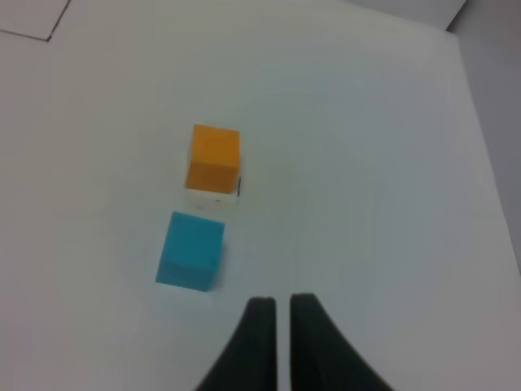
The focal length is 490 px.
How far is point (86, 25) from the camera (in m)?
0.521
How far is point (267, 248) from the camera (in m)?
0.423
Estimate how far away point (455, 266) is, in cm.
47.1
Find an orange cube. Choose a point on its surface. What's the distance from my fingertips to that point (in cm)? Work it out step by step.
Where the fingertips would meet: at (272, 320), depth ≈ 12.0 cm
Orange cube: at (214, 158), depth ≈ 40.7 cm
Forward = object depth - fingertip depth = 40.7 - 12.0 = 28.7 cm
Right of the fingertips ≈ -4.2 cm
Down from the fingertips ≈ -6.1 cm
Distance = √(forward² + right² + down²) = √(28.7² + (-4.2)² + (-6.1)²) = 29.6 cm
